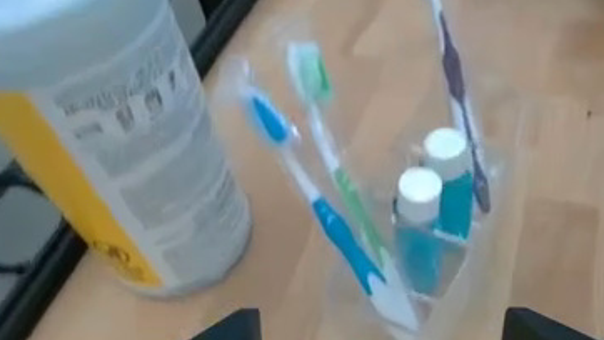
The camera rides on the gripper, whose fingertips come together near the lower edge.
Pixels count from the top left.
In the left-right direction, how far is the white cylinder @ <34, 9> from the fingers?
a) 0.122 m to the left b) 0.122 m to the right
a
would 0.3 m of forward travel leave the gripper short of the small blue white-capped tube @ <446, 144>
a) No b) Yes
a
sideways offset the small blue white-capped tube @ <446, 144> vs gripper
a) 0.052 m to the left b) 0.052 m to the right
b
Should the arm shift up or down, in the image from its camera, to be aimed at the white cylinder @ <34, 9>?
a) down b) up
b
